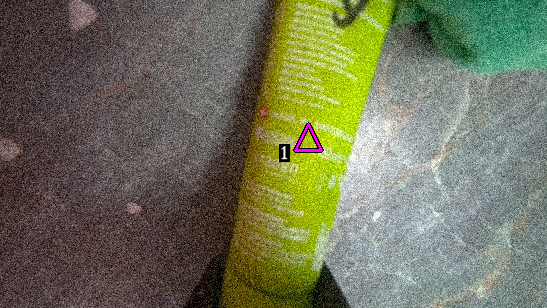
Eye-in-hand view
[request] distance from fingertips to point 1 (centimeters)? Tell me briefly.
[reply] Estimated at 5.5 cm.
